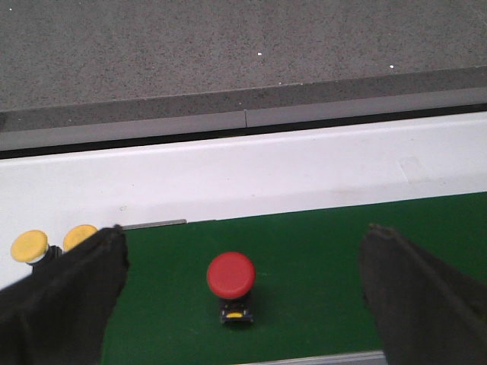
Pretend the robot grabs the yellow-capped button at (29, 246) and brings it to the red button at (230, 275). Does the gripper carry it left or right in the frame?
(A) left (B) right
B

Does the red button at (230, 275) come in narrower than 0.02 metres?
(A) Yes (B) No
B

